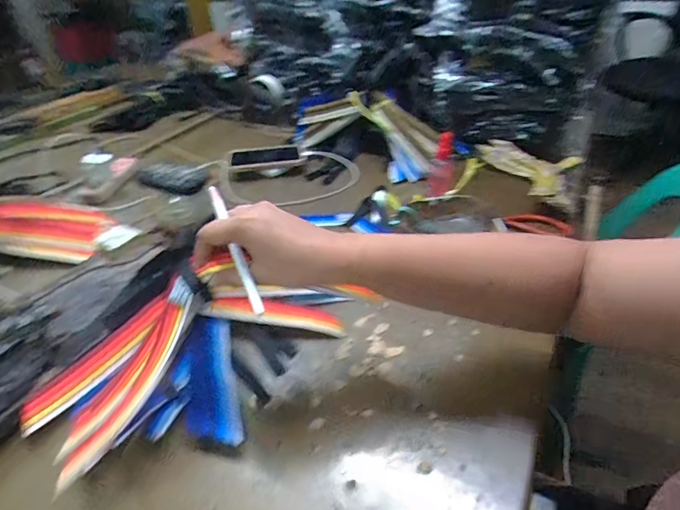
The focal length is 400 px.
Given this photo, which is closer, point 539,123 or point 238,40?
point 539,123

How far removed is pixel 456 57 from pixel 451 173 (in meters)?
0.22

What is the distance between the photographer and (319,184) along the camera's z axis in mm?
774

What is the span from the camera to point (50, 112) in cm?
109.2

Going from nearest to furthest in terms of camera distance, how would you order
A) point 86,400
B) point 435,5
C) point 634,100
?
point 86,400, point 435,5, point 634,100

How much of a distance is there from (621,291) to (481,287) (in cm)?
10.2

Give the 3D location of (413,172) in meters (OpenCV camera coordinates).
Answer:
(0.137, -0.153, 0.751)

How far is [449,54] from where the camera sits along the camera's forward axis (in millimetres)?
754

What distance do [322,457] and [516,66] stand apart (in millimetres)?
675

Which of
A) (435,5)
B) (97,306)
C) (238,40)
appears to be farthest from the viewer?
(238,40)

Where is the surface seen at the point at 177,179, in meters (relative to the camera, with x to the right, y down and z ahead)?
(-0.218, -0.101, 0.542)

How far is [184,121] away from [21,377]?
2.712 ft

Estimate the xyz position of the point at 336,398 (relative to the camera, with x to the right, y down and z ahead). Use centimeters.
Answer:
(-0.3, 14.8, 41.7)

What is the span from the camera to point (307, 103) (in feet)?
3.08

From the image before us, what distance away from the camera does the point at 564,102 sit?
0.73 metres

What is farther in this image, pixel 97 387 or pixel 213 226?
pixel 97 387

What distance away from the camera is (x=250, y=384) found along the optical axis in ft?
1.41

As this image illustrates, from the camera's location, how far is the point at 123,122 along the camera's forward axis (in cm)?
105.1

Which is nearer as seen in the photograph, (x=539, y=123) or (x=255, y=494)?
(x=255, y=494)

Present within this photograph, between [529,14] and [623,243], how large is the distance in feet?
1.62

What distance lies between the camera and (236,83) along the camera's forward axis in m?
0.98

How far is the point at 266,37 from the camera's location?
3.115 ft

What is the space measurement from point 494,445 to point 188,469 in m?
0.28
